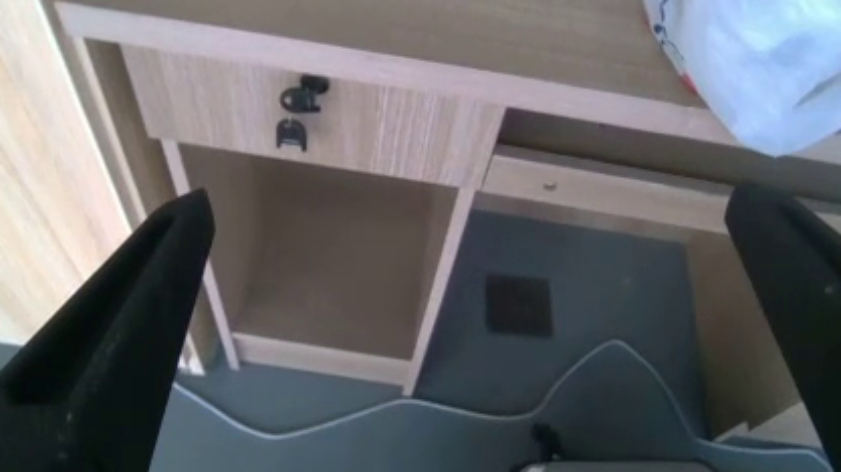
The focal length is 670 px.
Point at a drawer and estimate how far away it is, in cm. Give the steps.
Location: (386, 132)
Opposite edges: (137, 92), (492, 148)
Size in pixels = √((492 - 137)² + (148 - 92)²) = 359 px
Real size ≈ 28.5 cm
Distance = focal length · real size / size in pixels = 670 · 28.5 / 359 = 53.2 cm
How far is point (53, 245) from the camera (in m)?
0.70
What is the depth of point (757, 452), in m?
1.04
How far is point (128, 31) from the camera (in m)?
0.46
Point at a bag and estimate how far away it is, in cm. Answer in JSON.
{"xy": [765, 33], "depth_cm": 37.7}
